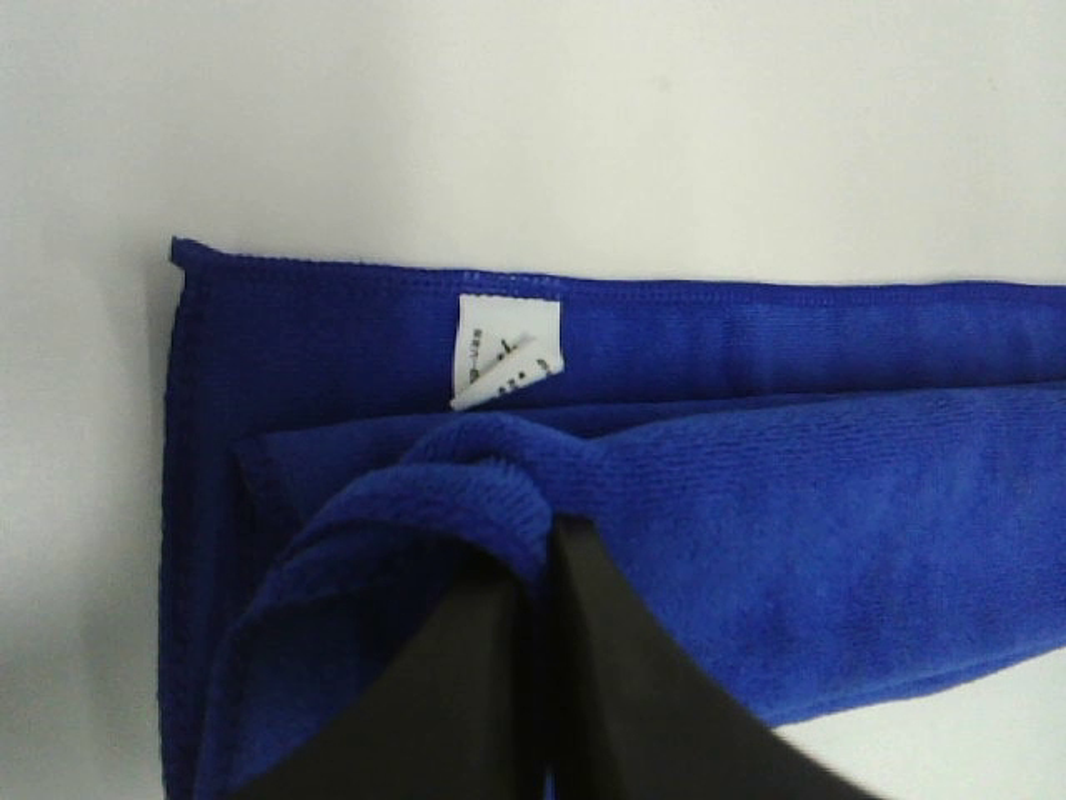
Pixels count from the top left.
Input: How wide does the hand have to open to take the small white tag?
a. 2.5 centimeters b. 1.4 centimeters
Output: a
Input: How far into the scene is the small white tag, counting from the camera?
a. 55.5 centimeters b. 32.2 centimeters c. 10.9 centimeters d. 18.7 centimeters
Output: d
